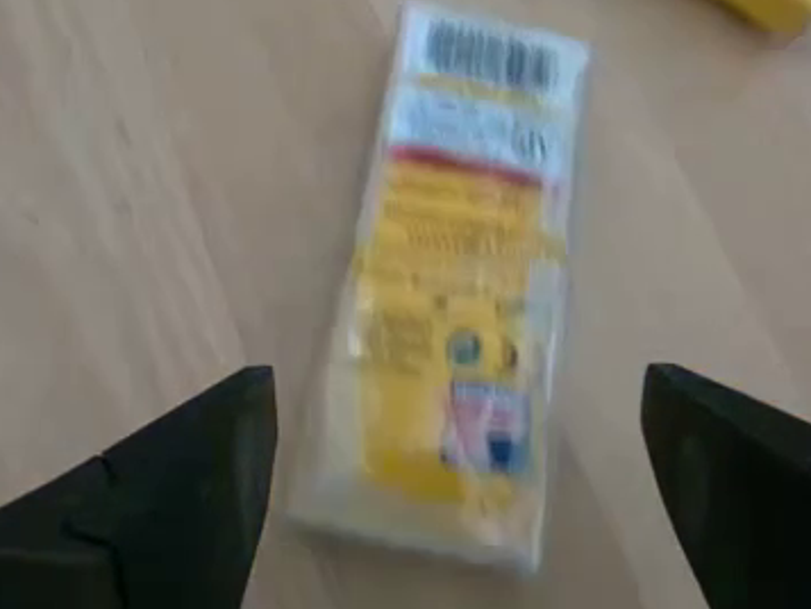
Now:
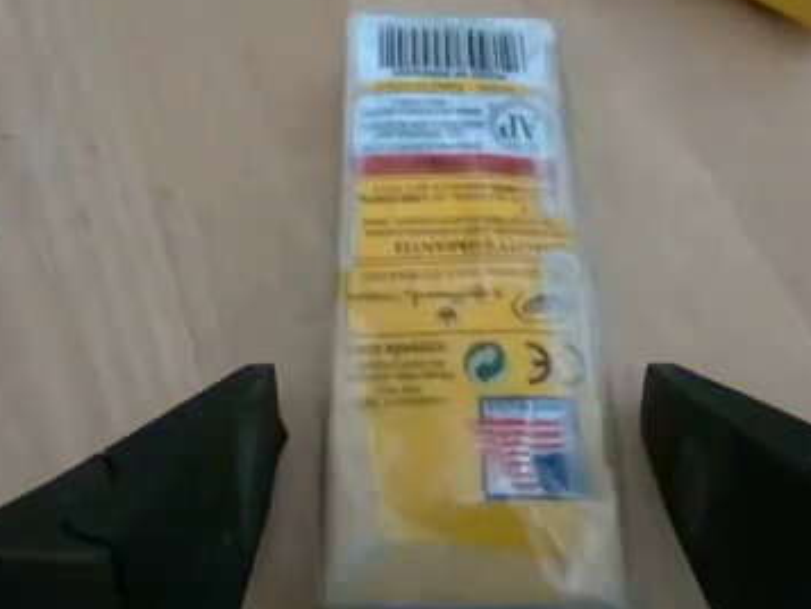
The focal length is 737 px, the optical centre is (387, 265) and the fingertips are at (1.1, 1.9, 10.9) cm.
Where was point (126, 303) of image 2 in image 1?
[169, 284]
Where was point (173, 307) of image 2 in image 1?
[213, 287]
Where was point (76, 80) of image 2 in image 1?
[99, 63]
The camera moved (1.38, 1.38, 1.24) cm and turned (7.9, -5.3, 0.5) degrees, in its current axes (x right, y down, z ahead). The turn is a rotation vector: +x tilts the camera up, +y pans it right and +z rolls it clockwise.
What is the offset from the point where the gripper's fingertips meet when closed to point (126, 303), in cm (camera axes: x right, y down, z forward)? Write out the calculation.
Same point in image 1: (169, 284)
Lens distortion: small
Without the rotation = (169, 284) rotated by (-7.9, 5.3, -0.5) degrees = (240, 387)
Shift in x = 240 - 126 = 114 px
Pixels from centre = 240 - 387 = -147 px
Depth = (focal length * move right - pixels from centre * move ahead) / shift = (737 * 1.38 - (-147) * 1.24) / 114 = (1017.06 - (-182.28)) / 114 = 1199.34 / 114 = 10.5 cm
Right of the camera = (x - centre x) * depth / focal length = (126 - 387) * 10.5 / 737 = -3.7 cm
Down from the camera = (y - centre y) * depth / focal length = (303 - 265) * 10.5 / 737 = 0.5 cm
From the fingertips = (right, down, depth) - fingertips = (-3.7, 0.5, 10.5) - (1.1, 1.9, 10.9) = (-4.8, -1.4, -0.4) cm
If I closed now, would that point be between the fingertips? maybe
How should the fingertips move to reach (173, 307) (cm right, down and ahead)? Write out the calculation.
Same point in image 1: (213, 287)
Lens distortion: small
Without the rotation = (213, 287) rotated by (-7.9, 5.3, -0.5) degrees = (282, 390)
Shift in x = 282 - 173 = 109 px
Pixels from centre = 282 - 387 = -105 px
Depth = (focal length * move right - pixels from centre * move ahead) / shift = (737 * 1.38 - (-105) * 1.24) / 109 = (1017.06 - (-130.2)) / 109 = 1147.26 / 109 = 10.5 cm
Right of the camera = (x - centre x) * depth / focal length = (173 - 387) * 10.5 / 737 = -3.0 cm
Down from the camera = (y - centre y) * depth / focal length = (307 - 265) * 10.5 / 737 = 0.6 cm
From the fingertips = (right, down, depth) - fingertips = (-3.0, 0.6, 10.5) - (1.1, 1.9, 10.9) = (-4.1, -1.3, -0.4) cm
If I closed now, would that point be between the fingertips? maybe
